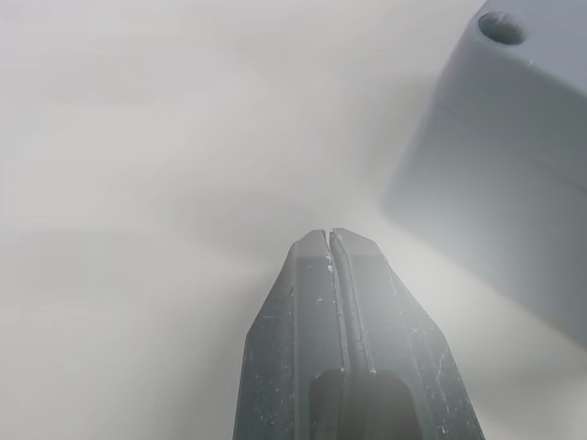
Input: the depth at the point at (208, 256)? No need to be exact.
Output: 10 centimeters.
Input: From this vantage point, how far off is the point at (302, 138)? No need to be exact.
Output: 12 centimeters.
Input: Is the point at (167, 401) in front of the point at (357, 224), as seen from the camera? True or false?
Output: True.
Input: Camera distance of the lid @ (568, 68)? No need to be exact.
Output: 7 centimeters.
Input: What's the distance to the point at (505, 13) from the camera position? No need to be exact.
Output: 7 centimeters.
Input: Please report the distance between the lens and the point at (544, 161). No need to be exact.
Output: 7 centimeters.
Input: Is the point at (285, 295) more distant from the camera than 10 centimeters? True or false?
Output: False.
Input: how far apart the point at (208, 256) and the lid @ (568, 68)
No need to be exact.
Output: 8 centimeters.
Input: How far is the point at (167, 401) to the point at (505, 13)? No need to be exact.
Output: 9 centimeters.
